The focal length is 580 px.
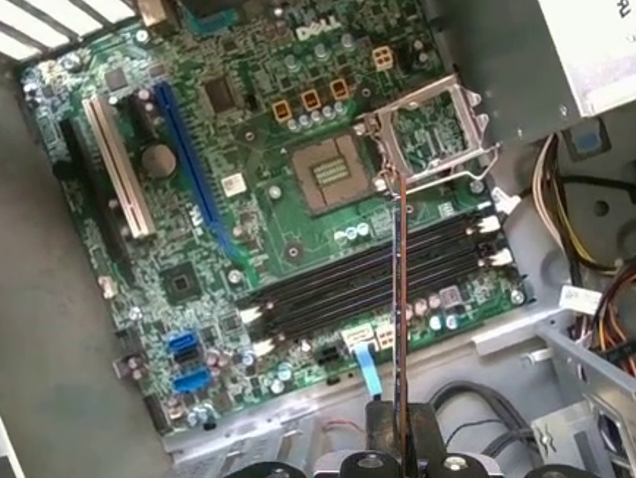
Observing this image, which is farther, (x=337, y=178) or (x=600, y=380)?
(x=337, y=178)

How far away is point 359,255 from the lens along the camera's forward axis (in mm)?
348

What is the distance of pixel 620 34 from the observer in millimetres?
201

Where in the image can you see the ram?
(399,282)

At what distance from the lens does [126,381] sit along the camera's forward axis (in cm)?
35.8

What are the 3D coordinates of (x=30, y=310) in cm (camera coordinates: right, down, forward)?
(-14.4, 3.6, 29.9)

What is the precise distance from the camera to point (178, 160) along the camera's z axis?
0.358 metres

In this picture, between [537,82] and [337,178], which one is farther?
[337,178]

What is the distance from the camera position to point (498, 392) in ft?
1.201

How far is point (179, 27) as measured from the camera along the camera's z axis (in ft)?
1.160

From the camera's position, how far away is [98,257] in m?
0.365

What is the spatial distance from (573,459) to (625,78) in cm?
21.0

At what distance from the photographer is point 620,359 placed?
0.324m

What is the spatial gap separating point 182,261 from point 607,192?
268mm

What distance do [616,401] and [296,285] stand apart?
0.184 m

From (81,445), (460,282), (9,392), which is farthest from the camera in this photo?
(460,282)

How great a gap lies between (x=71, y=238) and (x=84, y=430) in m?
0.118

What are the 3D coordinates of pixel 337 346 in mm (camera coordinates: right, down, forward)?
(12, 66, 356)
